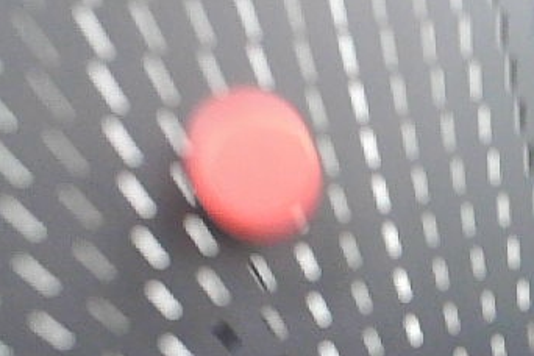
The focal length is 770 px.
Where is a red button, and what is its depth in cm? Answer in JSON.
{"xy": [253, 166], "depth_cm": 20.8}
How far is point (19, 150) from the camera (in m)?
0.227
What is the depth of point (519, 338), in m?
0.294
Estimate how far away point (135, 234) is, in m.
0.238
